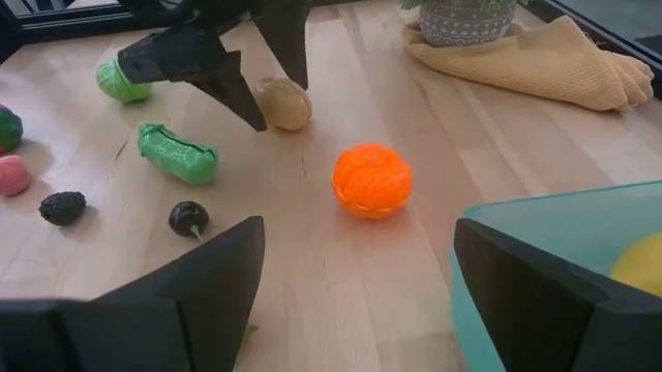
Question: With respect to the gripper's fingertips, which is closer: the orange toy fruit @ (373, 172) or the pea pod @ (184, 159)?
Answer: orange toy fruit

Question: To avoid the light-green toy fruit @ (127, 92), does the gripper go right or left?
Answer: right

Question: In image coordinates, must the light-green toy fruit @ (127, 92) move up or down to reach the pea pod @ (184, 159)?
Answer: down

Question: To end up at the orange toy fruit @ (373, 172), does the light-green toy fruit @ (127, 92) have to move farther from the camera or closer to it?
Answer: closer

